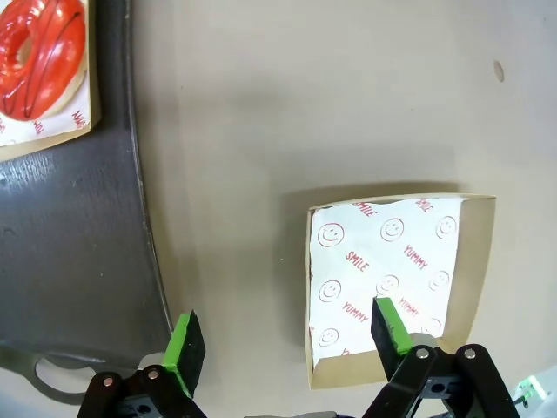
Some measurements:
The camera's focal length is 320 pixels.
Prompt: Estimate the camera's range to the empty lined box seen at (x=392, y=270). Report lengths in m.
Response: Around 0.222 meters.

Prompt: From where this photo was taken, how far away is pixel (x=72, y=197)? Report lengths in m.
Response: 0.192 meters or so.

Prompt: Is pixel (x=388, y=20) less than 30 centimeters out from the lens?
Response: Yes

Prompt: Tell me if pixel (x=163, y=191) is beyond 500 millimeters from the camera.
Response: No

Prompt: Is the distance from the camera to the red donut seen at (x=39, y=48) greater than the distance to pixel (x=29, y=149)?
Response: No

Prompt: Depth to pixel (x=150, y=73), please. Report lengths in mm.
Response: Maybe 178 millimeters.

